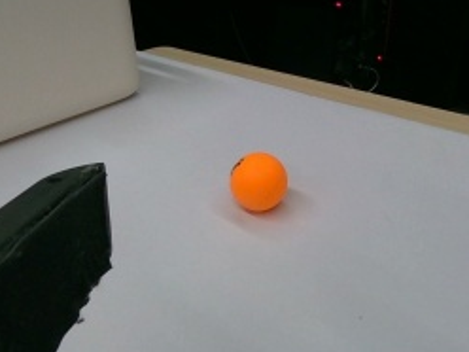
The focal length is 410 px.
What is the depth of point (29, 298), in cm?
6.2
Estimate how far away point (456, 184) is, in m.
0.312
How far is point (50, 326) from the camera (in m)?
0.068
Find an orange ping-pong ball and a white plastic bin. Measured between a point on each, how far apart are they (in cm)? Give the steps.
Orange ping-pong ball: pixel (258, 176), depth ≈ 26.8 cm
White plastic bin: pixel (2, 55), depth ≈ 35.5 cm
Offset in the image plane ≈ 24.5 cm
Depth offset = 35.5 - 26.8 = 8.7 cm
Distance = sqrt(offset in the image plane^2 + depth offset^2) = sqrt(24.5^2 + 8.7^2) = 26.0 cm
